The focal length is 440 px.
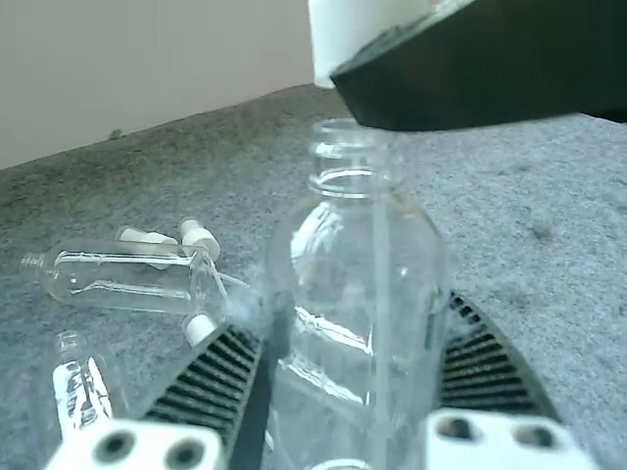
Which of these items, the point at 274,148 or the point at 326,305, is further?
the point at 274,148

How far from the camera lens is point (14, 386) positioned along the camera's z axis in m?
0.23

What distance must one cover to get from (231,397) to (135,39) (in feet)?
1.41

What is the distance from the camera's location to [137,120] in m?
0.46

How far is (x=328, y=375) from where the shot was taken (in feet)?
0.34

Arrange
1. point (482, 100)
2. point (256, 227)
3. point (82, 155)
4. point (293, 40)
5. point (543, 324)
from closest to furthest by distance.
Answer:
1. point (482, 100)
2. point (543, 324)
3. point (256, 227)
4. point (82, 155)
5. point (293, 40)

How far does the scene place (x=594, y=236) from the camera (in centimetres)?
34.4

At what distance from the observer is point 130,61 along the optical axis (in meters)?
0.43

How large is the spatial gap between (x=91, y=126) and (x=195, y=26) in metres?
0.15

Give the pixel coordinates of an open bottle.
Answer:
(353, 246)

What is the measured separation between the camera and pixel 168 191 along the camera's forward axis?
38.1cm

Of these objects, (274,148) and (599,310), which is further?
(274,148)

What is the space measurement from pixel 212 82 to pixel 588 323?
1.412 ft

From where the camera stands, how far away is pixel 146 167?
0.41 meters

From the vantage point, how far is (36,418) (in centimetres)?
21.2

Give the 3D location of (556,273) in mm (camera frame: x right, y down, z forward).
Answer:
(169, 27, 307)

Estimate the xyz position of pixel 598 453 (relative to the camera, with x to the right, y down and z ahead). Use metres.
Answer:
(0.132, 0.102, 0.204)

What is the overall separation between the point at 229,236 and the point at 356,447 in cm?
24.1
